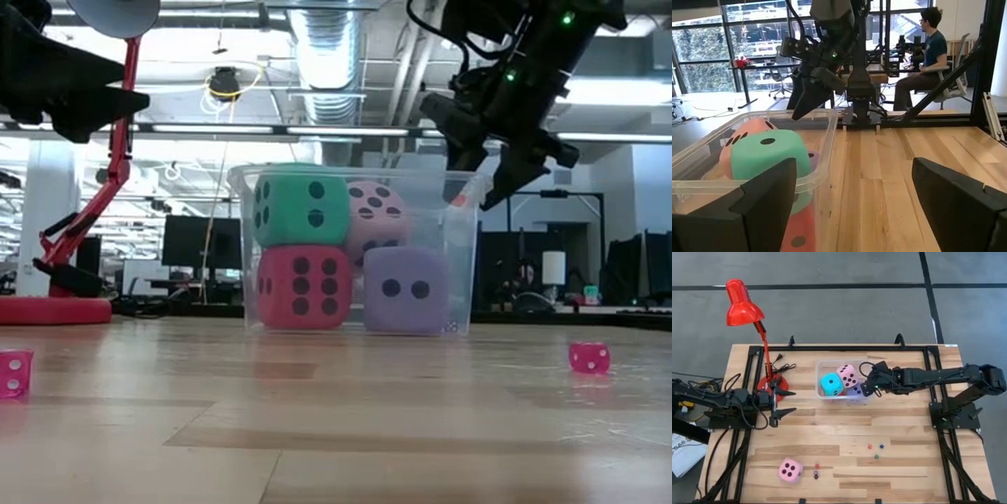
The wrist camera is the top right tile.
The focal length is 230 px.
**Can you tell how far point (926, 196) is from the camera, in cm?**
9.3 cm

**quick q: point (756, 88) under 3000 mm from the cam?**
no

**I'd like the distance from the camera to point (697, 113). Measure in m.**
4.003 m

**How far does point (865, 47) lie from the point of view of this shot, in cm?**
65.5 cm

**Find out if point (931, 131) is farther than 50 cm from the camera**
yes

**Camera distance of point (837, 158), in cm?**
56.0 cm

